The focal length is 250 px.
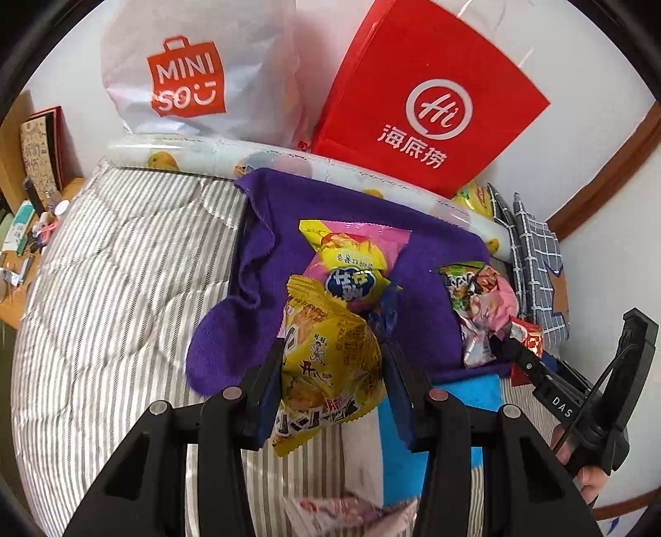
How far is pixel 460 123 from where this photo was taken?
0.243 meters

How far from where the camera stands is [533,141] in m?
0.346

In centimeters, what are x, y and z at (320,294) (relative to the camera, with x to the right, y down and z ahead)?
(-0.7, 0.6, 11.6)

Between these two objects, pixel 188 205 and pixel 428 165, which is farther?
pixel 428 165

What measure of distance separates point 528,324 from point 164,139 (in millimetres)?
434

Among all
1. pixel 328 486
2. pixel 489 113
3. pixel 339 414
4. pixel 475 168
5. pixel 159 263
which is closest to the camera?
pixel 339 414

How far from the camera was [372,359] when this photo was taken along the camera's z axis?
0.104m

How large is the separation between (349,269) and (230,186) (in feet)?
0.584

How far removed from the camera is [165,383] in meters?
0.151

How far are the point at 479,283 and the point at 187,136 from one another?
0.360 m

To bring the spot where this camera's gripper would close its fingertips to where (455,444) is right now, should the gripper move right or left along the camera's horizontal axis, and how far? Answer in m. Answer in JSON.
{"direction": "right", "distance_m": 0.032}

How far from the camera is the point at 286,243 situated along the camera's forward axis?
0.804 feet

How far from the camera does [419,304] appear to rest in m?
0.278

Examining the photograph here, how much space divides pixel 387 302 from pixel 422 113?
22.9 cm

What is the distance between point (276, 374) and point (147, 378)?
140 millimetres

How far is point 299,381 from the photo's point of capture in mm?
96

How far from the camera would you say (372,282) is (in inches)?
7.88

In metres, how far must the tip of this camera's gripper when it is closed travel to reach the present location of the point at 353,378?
0.033

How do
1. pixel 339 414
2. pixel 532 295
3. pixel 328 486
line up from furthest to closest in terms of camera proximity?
pixel 532 295
pixel 328 486
pixel 339 414

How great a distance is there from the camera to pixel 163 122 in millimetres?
192

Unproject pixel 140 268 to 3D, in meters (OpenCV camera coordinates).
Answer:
(-0.177, -0.012, 0.180)

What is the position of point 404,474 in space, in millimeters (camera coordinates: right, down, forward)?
(46, 130, 130)

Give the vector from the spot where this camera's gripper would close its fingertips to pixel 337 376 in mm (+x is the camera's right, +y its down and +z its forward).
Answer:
(1, 3, -35)

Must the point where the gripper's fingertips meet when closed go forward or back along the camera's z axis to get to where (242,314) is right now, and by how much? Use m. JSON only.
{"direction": "forward", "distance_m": 0.045}

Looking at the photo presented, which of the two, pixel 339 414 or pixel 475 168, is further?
pixel 475 168

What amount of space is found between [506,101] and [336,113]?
0.214 meters
